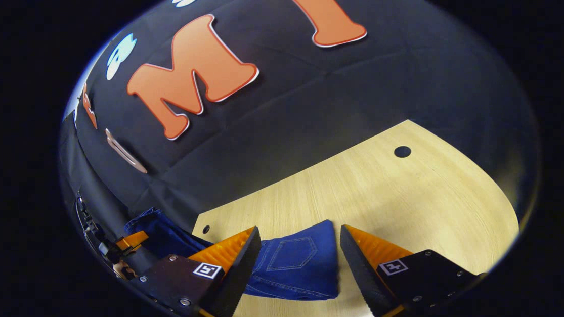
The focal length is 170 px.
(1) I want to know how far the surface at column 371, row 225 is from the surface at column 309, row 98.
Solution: 38.3 centimeters
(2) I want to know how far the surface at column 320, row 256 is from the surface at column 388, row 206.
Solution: 18.8 centimeters
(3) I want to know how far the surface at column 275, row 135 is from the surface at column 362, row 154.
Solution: 28.1 centimeters
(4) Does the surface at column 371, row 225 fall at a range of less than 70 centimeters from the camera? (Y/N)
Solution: Y
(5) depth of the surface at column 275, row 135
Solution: 48.4 centimeters
